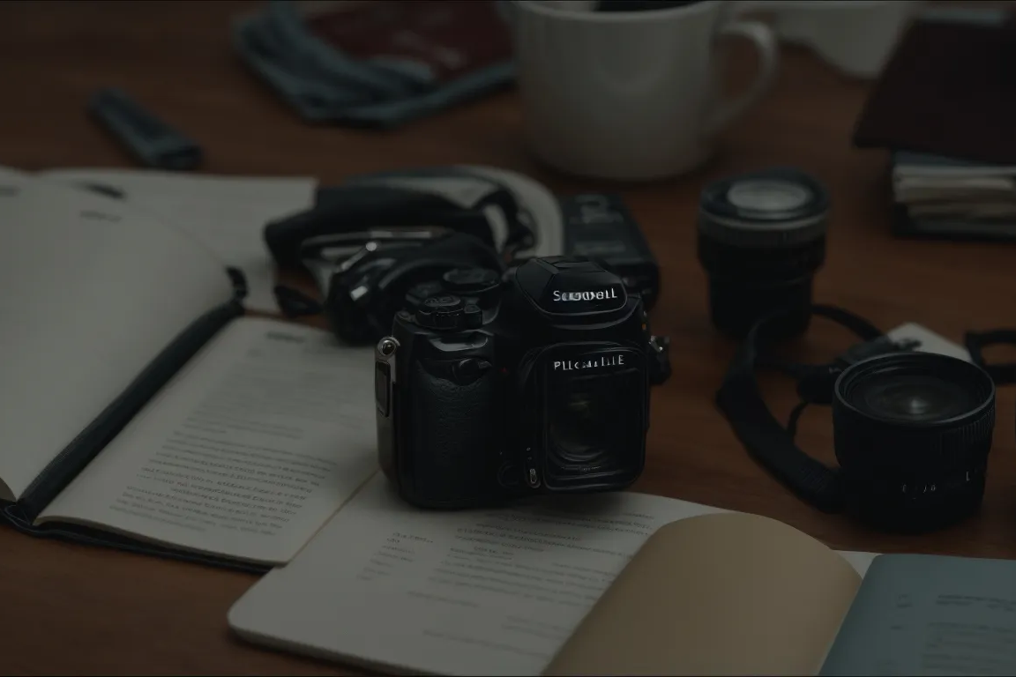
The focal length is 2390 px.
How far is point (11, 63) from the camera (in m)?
1.638
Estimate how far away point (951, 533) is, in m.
1.035
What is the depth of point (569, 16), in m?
1.321
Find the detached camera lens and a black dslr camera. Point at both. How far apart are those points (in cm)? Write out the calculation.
Detached camera lens: at (914, 439), depth ≈ 99.6 cm
Black dslr camera: at (514, 383), depth ≈ 103.2 cm
Difference in the image plane ≈ 17.0 cm
Depth difference = 103.2 − 99.6 = 3.6 cm
Distance = √(difference in the image plane² + depth difference²) = √(17.0² + 3.6²) = 17.4 cm
